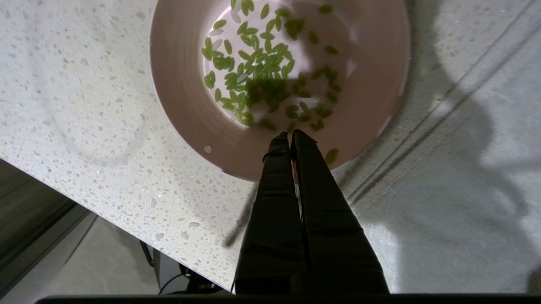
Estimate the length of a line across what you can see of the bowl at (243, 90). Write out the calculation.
Actual span ≈ 11.9 cm
Edge pixels: (155, 90), (402, 90)
Span in pixels = 402 - 155 = 247 px
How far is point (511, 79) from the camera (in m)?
0.165
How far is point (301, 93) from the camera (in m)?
0.173
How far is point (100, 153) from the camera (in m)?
0.199
